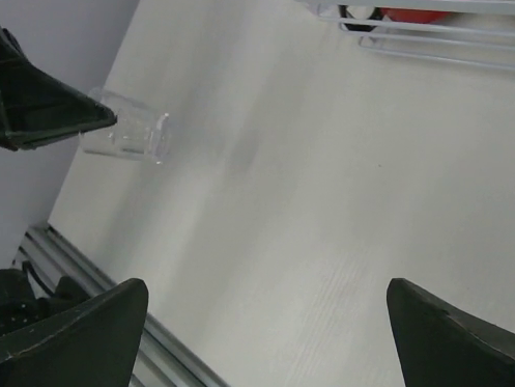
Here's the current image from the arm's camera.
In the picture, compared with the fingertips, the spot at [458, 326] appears lower.
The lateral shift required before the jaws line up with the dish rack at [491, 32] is 6.9 inches right.
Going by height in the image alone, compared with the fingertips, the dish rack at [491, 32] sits higher.
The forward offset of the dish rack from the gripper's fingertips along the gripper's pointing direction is 9.6 inches.
